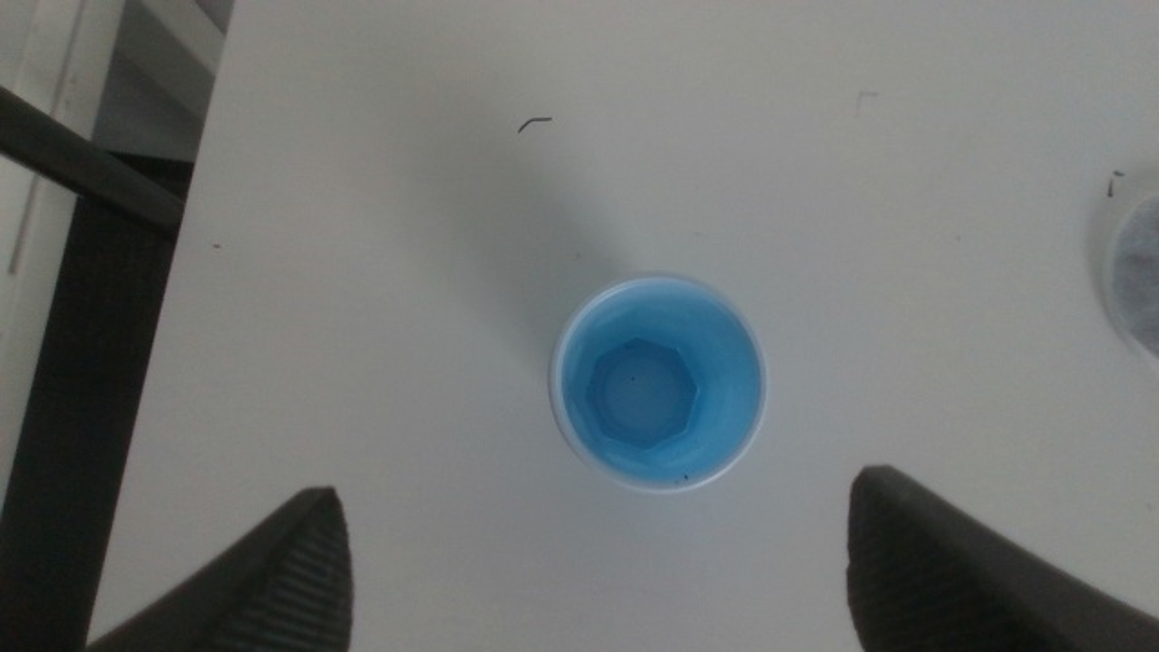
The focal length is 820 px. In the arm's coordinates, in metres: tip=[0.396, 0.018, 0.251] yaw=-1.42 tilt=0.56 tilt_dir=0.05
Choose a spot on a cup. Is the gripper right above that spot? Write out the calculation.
Cup: pixel (656, 383)
Spot straight below the gripper: (562, 505)
Gap right in the image ≈ 0.041 m
Gap up in the image ≈ 0.050 m
Image right, in the arm's axes = (cos(yaw), sin(yaw)) = (cos(-1.42), sin(-1.42)) = (0.150, -0.989)
Image up, in the arm's axes = (-sin(yaw), cos(yaw)) = (0.989, 0.150)
Move = gap right × image right + gap up × image up = 0.041 × (0.150, -0.989) + 0.050 × (0.989, 0.150) = (0.056, -0.033) m
Target = tip + move = (0.396, 0.018) + (0.056, -0.033) = (0.452, -0.015) m
Length of the move = √(0.056² + (-0.033)²) = 0.065 m
Lined up (within 0.02 m)? 0.065 ≥ 0.02, so no
